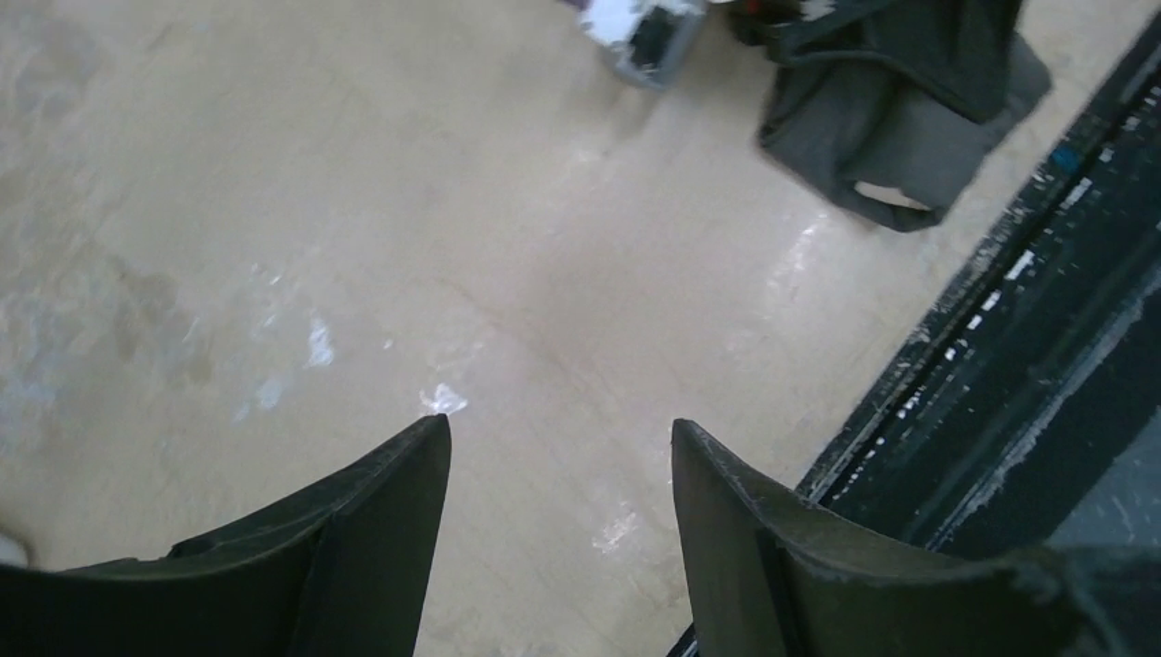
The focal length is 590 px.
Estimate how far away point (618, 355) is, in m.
0.306
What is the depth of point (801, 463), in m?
0.318
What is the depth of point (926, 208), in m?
0.282
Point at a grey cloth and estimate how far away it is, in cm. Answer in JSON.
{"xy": [856, 129], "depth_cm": 28.2}
